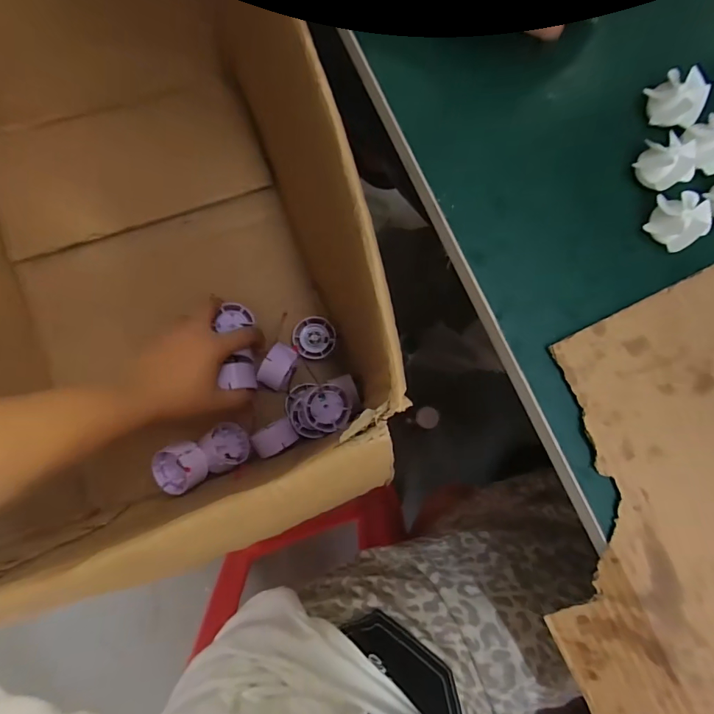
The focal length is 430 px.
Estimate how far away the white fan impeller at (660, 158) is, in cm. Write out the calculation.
Edges: (632, 165), (695, 165)
Physical size ≈ 3.8 cm
Apparent size = 695 - 632 = 63 px
Distance = focal length · physical size / apparent size = 430 · 3.8 / 63 = 25.9 cm
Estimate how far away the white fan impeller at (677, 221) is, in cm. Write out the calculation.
Edges: (643, 225), (711, 225)
Physical size ≈ 4.1 cm
Apparent size = 711 - 643 = 68 px
Distance = focal length · physical size / apparent size = 430 · 4.1 / 68 = 25.9 cm
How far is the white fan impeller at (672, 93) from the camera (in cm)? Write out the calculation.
Edges: (643, 91), (710, 91)
Physical size ≈ 4.1 cm
Apparent size = 710 - 643 = 67 px
Distance = focal length · physical size / apparent size = 430 · 4.1 / 67 = 26.3 cm
